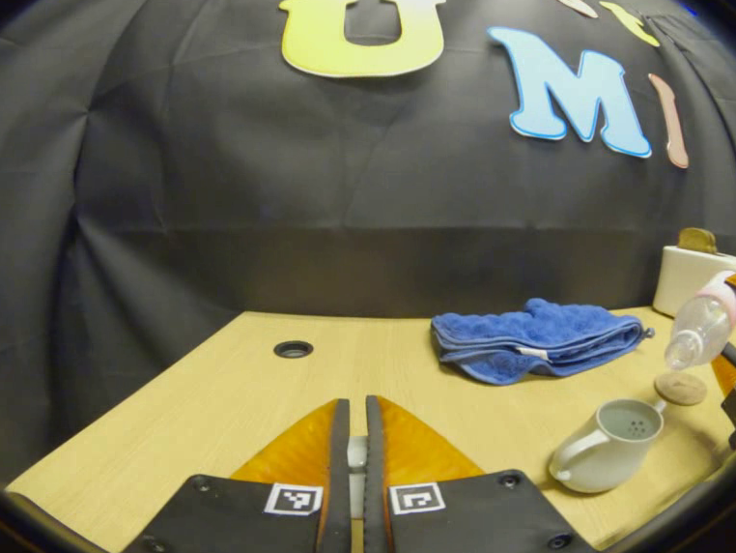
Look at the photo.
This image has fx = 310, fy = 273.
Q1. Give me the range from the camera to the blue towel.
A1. about 14.2 inches

